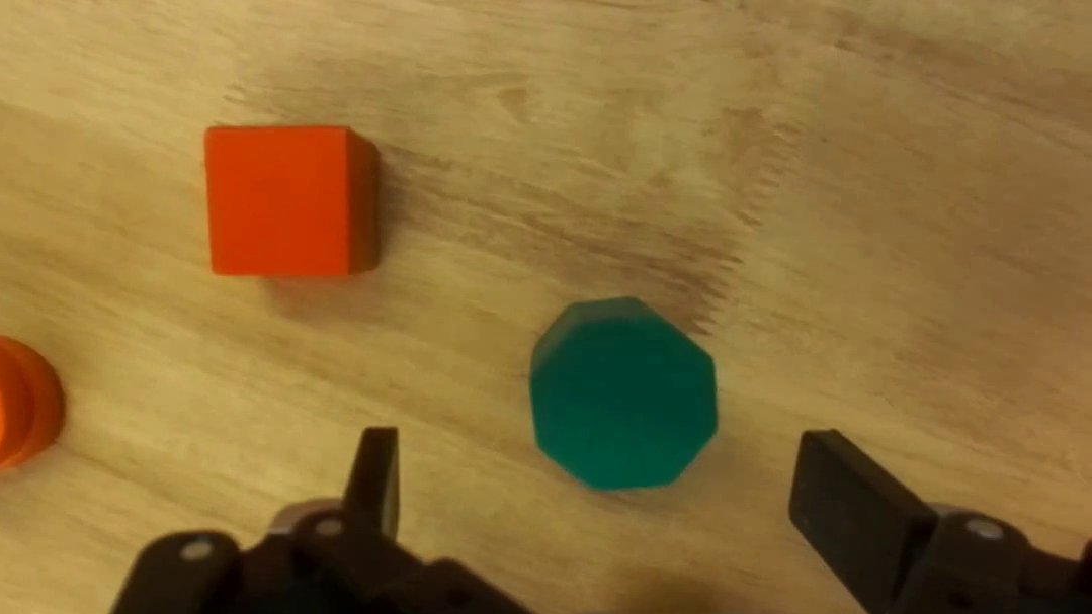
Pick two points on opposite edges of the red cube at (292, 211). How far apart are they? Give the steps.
Actual size: about 3.2 cm
Endpoints: (292, 126), (292, 276)
Apparent size = 276 - 126 = 150 px
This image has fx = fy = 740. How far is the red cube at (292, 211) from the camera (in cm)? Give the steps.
Depth = focal length * actual size / apparent size = 740 * 3.2 / 150 = 15.8 cm
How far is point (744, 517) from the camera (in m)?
0.193
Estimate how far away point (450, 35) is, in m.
0.179
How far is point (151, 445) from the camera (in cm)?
20.6
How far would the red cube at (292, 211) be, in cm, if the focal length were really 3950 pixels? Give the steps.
Depth = focal length * actual size / apparent size = 3950 * 3.2 / 150 = 84.3 cm
